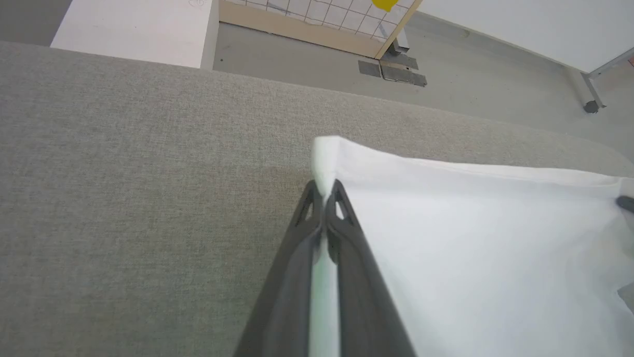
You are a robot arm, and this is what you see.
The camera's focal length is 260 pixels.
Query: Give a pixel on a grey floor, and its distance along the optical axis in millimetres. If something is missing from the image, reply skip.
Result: (x=476, y=75), 978 millimeters
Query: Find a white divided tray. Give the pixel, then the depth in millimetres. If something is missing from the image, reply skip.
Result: skip
